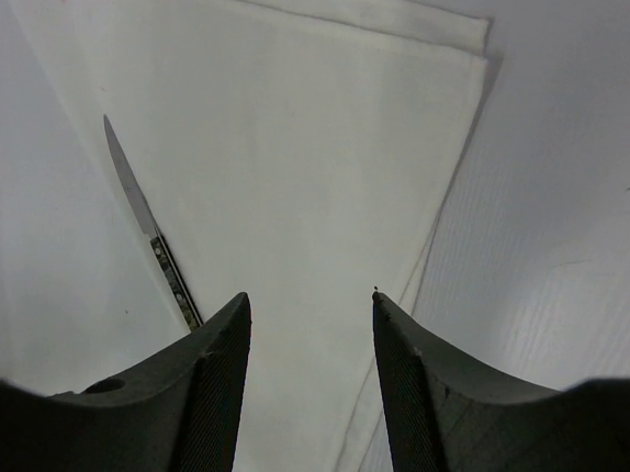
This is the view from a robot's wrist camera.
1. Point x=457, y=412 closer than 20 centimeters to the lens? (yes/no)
Yes.
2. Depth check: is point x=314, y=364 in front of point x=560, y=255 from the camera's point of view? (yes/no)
No.
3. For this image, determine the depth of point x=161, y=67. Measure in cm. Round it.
35
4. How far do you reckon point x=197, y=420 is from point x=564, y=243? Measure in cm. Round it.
24
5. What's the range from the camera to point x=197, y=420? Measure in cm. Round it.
8
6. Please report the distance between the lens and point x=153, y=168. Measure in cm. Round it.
38
